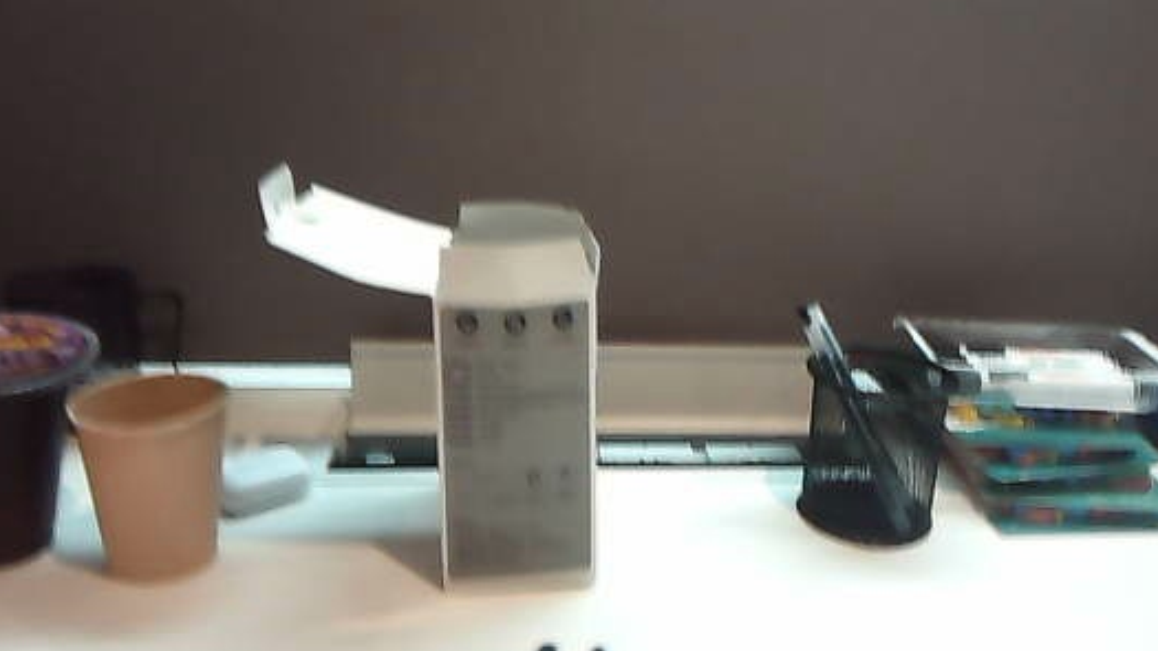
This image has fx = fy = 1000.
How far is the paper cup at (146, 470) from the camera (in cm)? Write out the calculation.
Physical size ≈ 10.4 cm
Opposite edges: (146, 378), (146, 579)
Size in the image = 579 - 378 = 201 px
Depth = focal length * physical size / size in the image = 1000 * 10.4 / 201 = 51.7 cm
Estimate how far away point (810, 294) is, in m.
0.780
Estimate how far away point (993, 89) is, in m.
0.744
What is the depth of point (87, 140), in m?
0.680
